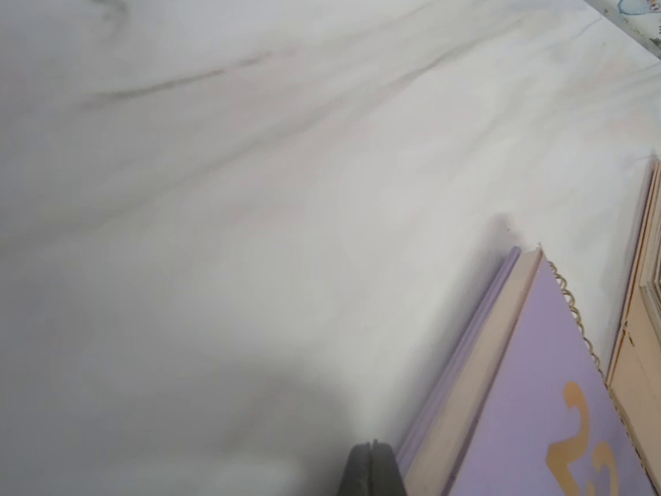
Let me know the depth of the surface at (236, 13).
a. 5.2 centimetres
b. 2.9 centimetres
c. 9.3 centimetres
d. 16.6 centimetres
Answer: c.
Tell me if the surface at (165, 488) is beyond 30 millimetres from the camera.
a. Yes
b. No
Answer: a.
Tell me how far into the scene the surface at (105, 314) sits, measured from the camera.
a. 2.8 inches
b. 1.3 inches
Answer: a.
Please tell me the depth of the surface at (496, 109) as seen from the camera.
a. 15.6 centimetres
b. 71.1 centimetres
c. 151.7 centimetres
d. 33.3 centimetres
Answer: a.
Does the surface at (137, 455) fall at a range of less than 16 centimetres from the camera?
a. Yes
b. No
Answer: a.
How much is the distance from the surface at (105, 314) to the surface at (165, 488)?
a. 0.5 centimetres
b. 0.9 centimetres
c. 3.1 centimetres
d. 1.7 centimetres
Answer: c.
